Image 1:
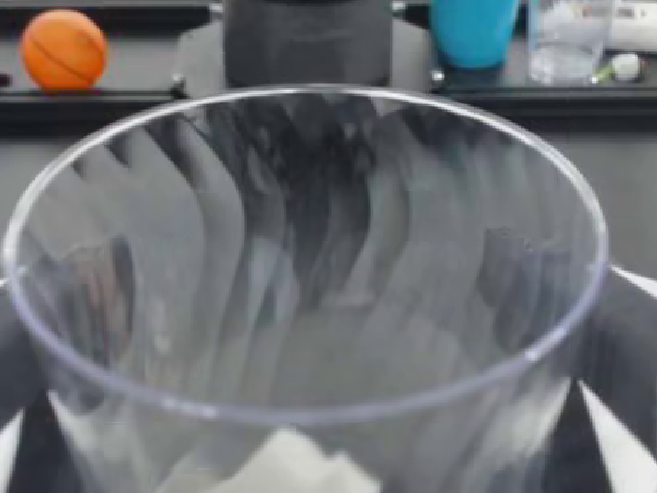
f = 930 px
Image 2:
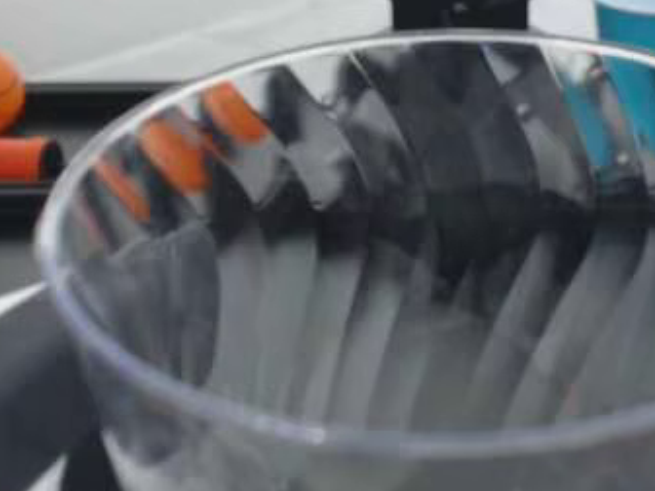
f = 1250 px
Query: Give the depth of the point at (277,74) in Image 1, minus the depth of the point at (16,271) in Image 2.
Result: -116 mm
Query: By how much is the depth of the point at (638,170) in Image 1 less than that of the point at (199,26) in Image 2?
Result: 472 mm
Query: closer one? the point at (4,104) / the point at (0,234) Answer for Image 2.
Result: The point at (0,234)
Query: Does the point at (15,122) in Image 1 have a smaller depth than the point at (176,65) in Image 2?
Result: Yes
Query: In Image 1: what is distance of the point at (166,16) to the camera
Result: 795 mm
